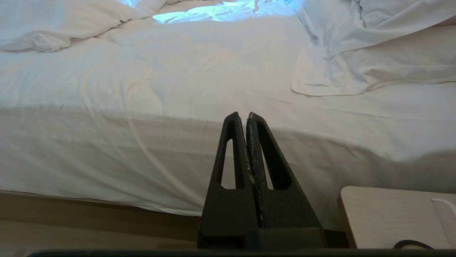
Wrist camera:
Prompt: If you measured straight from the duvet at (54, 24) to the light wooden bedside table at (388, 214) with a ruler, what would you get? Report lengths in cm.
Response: 80.1cm

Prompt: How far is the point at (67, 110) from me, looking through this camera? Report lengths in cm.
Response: 41.4cm

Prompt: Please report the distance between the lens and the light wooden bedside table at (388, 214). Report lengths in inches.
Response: 11.6in

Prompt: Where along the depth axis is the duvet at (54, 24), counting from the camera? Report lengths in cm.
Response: 58.2cm

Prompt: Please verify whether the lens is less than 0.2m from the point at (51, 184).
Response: no

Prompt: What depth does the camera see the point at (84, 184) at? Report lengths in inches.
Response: 19.0in

